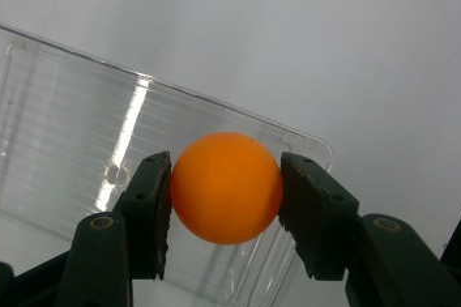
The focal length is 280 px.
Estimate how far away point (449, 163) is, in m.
0.207
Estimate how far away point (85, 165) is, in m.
0.248
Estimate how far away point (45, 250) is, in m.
0.264
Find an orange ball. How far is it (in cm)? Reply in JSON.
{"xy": [226, 175], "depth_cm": 8.0}
